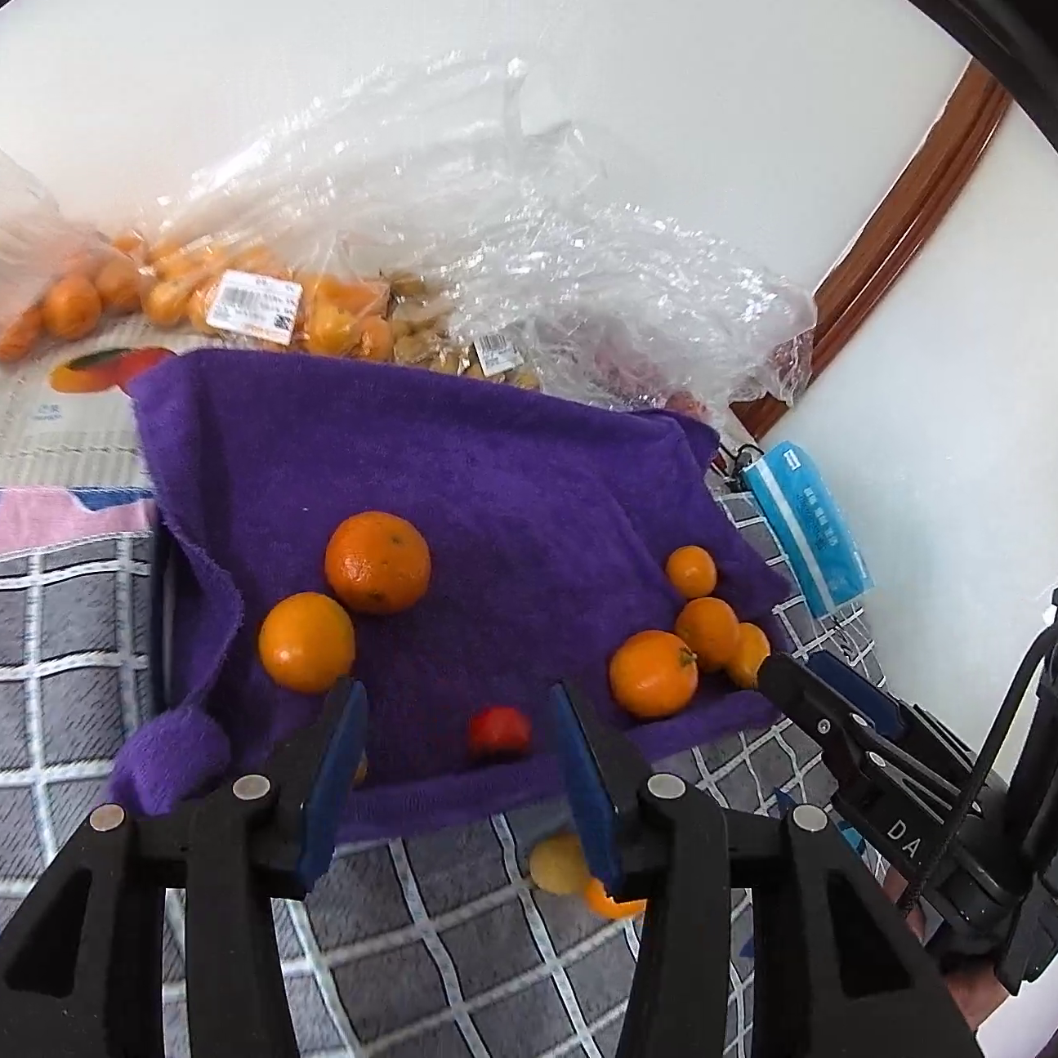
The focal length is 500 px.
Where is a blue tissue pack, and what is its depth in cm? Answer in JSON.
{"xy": [805, 519], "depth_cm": 35.9}
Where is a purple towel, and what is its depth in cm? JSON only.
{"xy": [466, 486], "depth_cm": 26.6}
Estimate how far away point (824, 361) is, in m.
0.50
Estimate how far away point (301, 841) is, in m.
0.07
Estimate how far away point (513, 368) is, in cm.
31.0
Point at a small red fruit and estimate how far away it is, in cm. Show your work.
Position in the image: (499, 731)
Endpoints: (467, 733), (532, 729)
Size in pixels = √((532 − 467)² + (733 − 729)²) = 65 px
Real size ≈ 2.4 cm
Depth = focal length × real size / size in pixels = 500 × 2.4 / 65 = 18.5 cm
